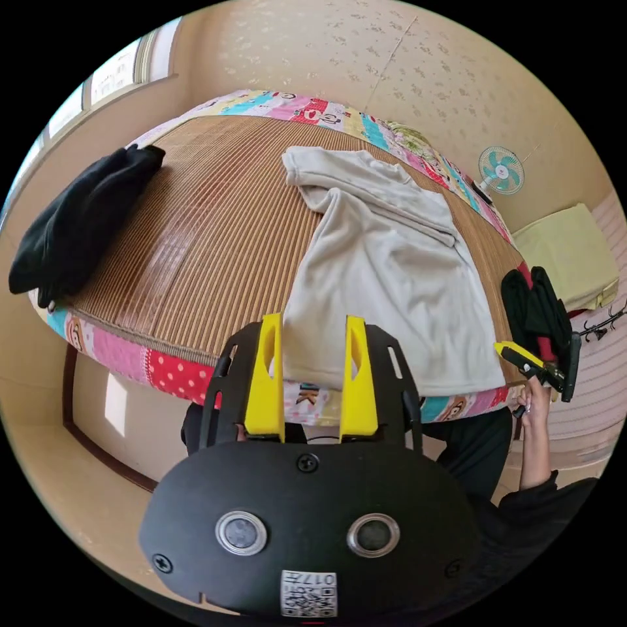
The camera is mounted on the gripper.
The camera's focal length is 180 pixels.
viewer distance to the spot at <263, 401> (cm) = 7.1
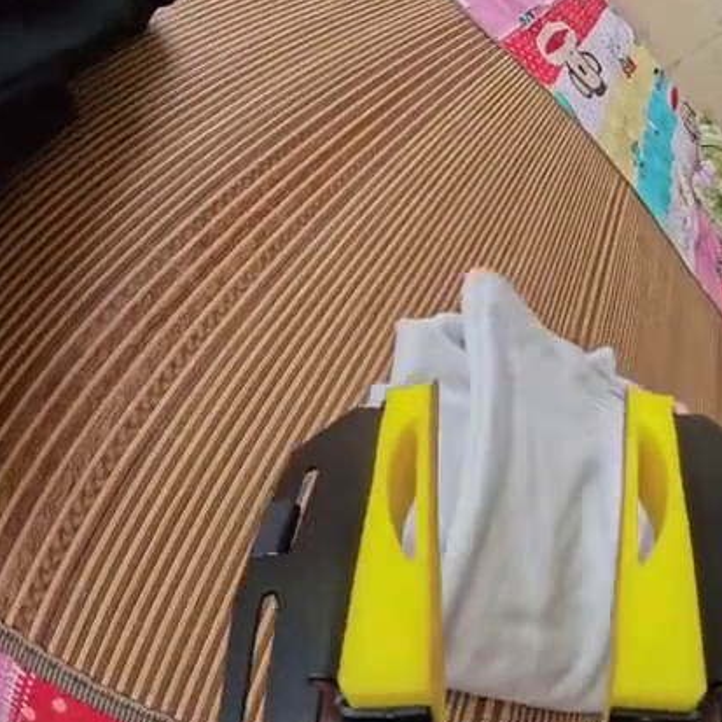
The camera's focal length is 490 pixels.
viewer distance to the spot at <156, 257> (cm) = 31.5
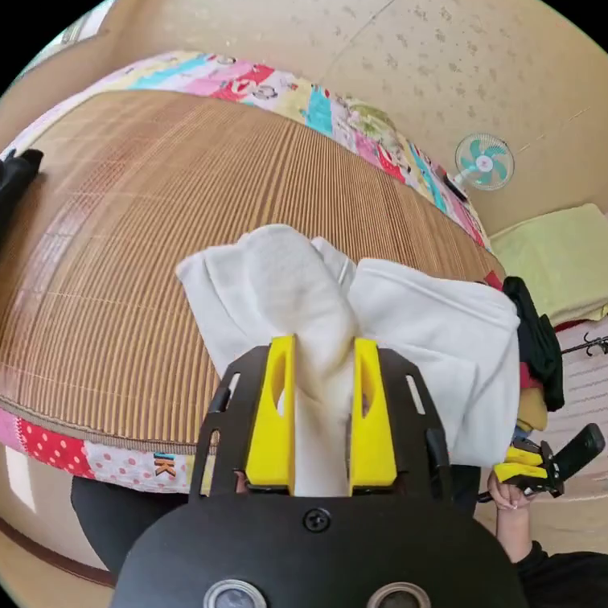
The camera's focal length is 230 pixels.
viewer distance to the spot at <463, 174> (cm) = 114.0
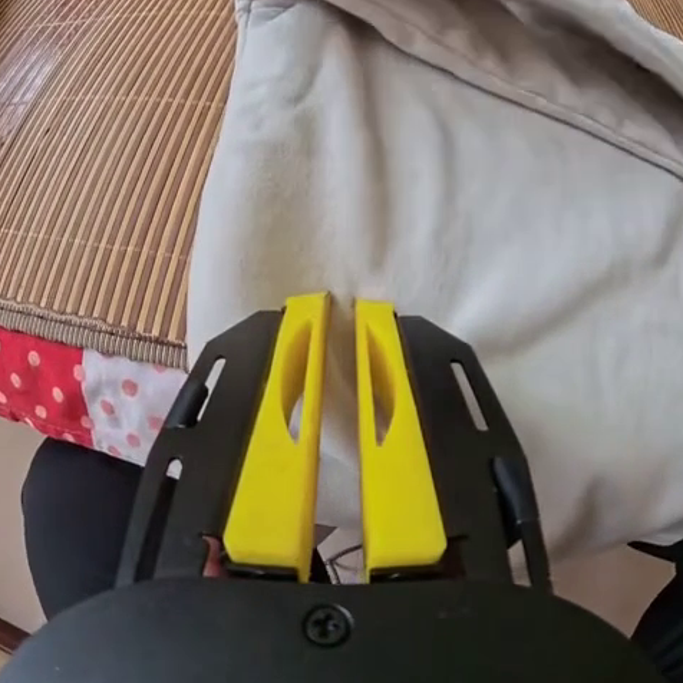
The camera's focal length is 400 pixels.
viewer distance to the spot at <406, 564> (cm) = 6.3
